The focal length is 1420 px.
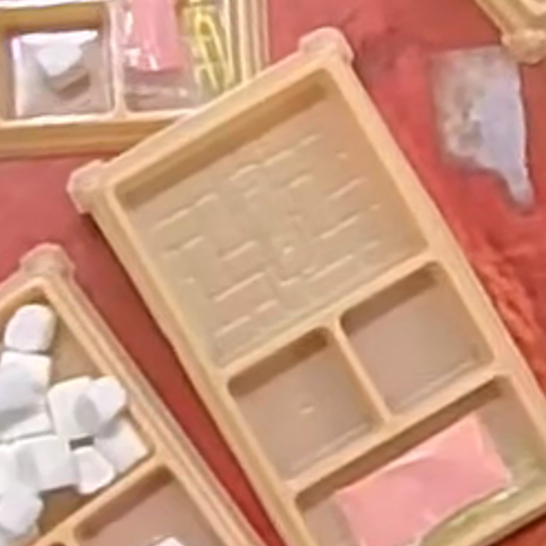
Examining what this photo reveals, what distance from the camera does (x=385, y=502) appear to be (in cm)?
36.7

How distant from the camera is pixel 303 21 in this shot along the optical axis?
1.274 feet

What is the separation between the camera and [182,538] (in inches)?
14.92

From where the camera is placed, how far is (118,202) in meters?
0.364

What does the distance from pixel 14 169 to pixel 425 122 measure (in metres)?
0.113

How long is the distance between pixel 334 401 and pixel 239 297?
37 mm

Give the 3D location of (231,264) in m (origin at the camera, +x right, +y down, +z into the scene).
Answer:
(-0.011, -0.002, 0.376)

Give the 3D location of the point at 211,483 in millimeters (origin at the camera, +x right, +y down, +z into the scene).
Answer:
(-16, 55, 368)

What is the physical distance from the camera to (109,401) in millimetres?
359

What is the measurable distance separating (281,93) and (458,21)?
5.7 centimetres

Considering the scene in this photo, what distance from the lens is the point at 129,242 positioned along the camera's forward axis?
36.6 cm

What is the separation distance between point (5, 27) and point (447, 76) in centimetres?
12.1

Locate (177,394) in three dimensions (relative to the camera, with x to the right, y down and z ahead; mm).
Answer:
(-25, 32, 377)

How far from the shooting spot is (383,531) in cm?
36.6

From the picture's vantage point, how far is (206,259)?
0.375 metres

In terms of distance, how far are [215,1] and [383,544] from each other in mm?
154

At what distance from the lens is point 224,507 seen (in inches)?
14.41
